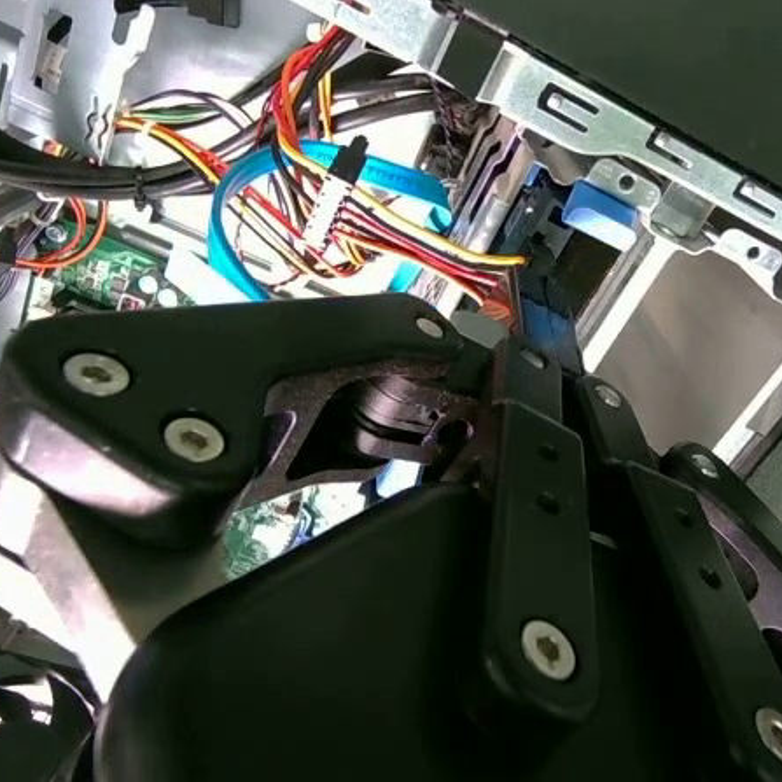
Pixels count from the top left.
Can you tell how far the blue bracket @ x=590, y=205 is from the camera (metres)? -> It's 0.152 m away.
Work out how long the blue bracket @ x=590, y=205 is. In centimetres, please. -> Somewhere around 1.7 cm.
